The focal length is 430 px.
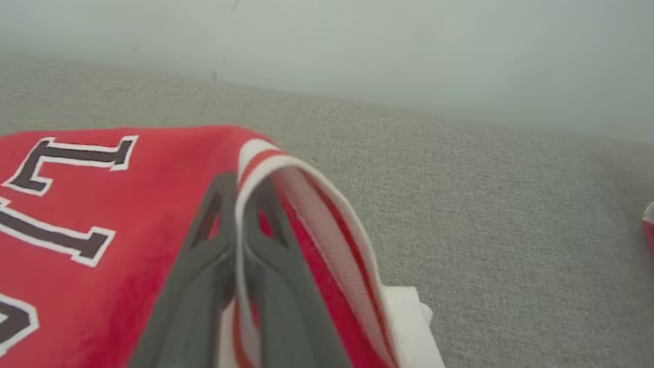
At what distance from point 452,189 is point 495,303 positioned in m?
0.076

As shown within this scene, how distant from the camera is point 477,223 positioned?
0.244 metres

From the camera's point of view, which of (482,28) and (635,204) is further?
(482,28)

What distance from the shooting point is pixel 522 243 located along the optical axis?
0.237 m

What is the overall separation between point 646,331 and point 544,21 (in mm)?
280

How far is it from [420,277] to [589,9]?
308 millimetres

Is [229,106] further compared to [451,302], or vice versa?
[229,106]

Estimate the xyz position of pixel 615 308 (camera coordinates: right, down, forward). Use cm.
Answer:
(13.2, 5.7, 21.4)

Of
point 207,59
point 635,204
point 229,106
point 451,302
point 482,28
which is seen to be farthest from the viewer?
point 207,59

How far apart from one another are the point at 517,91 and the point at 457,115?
5.7cm

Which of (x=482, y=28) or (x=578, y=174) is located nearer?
(x=578, y=174)

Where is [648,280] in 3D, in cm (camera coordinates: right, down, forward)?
(15.6, 4.7, 22.8)

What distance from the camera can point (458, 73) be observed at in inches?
16.96

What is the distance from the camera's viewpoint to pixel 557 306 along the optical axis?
8.30 inches

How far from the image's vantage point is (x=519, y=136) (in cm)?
32.2

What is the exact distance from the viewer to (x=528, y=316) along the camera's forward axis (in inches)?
8.09

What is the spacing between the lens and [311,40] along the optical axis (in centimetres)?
42.1

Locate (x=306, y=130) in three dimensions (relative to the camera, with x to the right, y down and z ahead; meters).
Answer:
(-0.014, -0.038, 0.297)

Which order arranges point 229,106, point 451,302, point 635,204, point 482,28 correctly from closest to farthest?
point 451,302
point 635,204
point 229,106
point 482,28

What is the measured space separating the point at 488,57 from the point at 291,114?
0.215 metres

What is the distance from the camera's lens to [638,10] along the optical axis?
0.377 metres

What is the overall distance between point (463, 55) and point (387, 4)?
3.46 inches

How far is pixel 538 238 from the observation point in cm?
24.1
